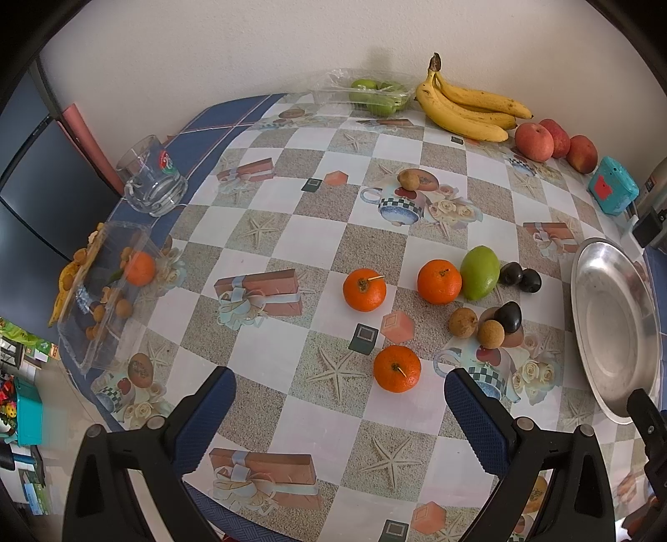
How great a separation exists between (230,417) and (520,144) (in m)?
0.545

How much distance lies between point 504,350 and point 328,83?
538 mm

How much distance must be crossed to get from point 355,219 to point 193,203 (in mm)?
245

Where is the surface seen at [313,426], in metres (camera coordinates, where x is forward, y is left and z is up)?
(0.191, 0.020, -0.110)

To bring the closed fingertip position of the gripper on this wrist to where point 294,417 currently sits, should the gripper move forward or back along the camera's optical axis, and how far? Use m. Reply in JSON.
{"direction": "forward", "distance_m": 0.065}

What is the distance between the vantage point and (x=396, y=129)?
33.4 cm

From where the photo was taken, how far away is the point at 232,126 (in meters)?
0.413

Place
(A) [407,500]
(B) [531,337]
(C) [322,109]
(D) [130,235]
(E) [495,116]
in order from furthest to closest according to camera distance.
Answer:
(C) [322,109], (E) [495,116], (D) [130,235], (B) [531,337], (A) [407,500]

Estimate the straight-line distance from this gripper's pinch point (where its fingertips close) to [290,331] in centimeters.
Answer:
10.6

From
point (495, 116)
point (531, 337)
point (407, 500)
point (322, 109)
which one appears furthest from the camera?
point (322, 109)

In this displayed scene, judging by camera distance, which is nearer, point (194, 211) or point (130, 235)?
point (130, 235)

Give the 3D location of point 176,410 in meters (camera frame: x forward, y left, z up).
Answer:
(0.069, 0.056, -0.041)

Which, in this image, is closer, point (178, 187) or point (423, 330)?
point (423, 330)

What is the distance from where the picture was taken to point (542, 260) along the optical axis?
228 mm

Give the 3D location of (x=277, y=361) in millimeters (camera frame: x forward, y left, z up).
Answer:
(218, 53, -60)

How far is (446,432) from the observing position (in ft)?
0.580

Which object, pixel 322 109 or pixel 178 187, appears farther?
pixel 322 109

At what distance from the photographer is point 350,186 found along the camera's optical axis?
29.4cm

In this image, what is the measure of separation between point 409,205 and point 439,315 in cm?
13.2

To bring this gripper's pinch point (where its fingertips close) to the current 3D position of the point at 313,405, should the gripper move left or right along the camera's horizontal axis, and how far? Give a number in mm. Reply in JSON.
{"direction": "left", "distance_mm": 20}

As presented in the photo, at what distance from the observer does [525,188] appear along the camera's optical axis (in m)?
0.270

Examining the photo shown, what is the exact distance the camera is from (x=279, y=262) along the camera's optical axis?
259 mm

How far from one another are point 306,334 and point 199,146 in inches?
17.67

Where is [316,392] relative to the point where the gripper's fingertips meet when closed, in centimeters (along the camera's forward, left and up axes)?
(7.3, 1.8, -4.8)

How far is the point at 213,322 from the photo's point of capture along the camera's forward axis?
0.239 m

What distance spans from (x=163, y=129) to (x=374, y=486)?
106.0 centimetres

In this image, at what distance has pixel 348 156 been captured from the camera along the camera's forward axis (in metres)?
0.318
